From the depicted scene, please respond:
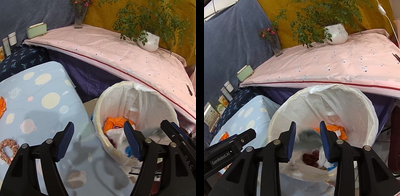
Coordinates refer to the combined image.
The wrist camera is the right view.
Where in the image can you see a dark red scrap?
(311,158)

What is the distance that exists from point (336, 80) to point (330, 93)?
0.154 ft

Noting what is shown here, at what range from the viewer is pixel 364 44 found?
0.372 meters

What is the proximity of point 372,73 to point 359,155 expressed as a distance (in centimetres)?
22.4

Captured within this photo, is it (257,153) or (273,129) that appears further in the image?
(273,129)

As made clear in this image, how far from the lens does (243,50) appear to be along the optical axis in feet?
2.832

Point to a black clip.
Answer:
[398, 59]

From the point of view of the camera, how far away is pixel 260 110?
1.156 ft

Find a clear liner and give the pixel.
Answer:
(336, 102)

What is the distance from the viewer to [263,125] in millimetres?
279

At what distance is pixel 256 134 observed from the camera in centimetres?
25.4

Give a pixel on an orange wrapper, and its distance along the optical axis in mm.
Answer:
(336, 128), 324 mm

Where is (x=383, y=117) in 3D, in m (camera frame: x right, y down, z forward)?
(0.443, 0.102, 0.360)

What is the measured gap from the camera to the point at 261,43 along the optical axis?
38.78 inches

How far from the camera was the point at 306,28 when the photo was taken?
0.463 m

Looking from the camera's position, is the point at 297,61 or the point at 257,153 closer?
the point at 257,153

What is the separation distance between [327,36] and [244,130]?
650mm

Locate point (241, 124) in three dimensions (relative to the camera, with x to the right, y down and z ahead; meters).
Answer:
(-0.265, 0.115, 0.335)

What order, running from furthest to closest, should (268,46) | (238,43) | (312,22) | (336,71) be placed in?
(268,46)
(238,43)
(312,22)
(336,71)

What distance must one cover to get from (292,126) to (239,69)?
3.790ft

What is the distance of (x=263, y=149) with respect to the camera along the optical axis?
2.81 inches
